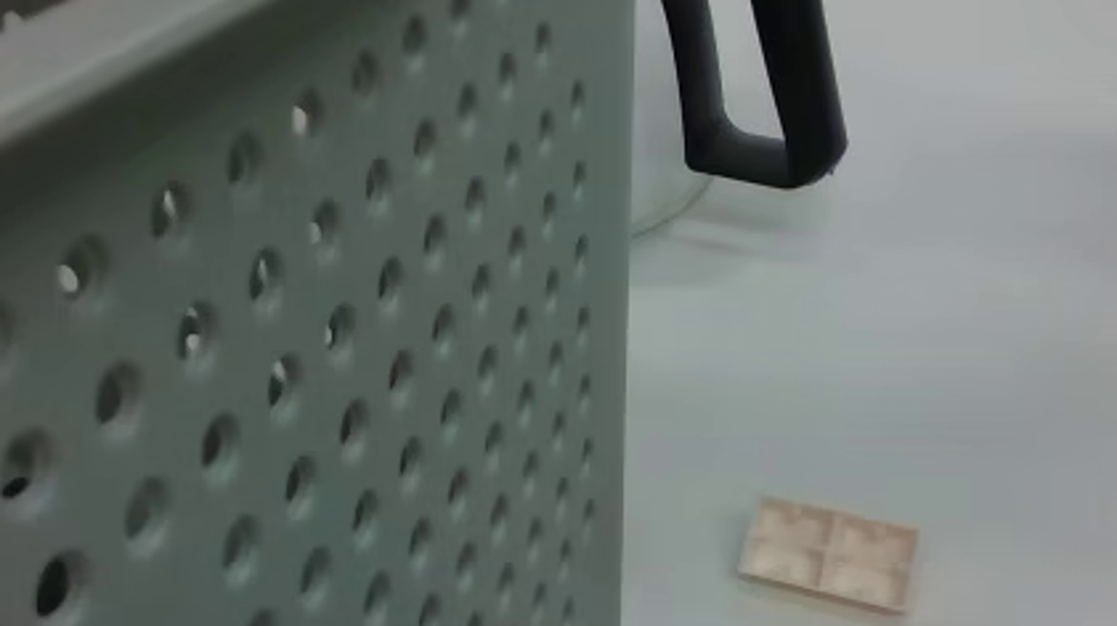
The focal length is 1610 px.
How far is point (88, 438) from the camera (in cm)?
11.6
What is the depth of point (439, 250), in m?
0.165
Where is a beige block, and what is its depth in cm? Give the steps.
Location: (826, 550)
Endpoints: (744, 536), (912, 573)
Size in the image = √((912 − 744)² + (573 − 536)²) = 172 px
Actual size ≈ 3.2 cm
Distance from the camera = focal length × actual size ÷ size in the image = 1610 × 3.2 ÷ 172 = 30.0 cm
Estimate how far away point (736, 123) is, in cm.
46.0
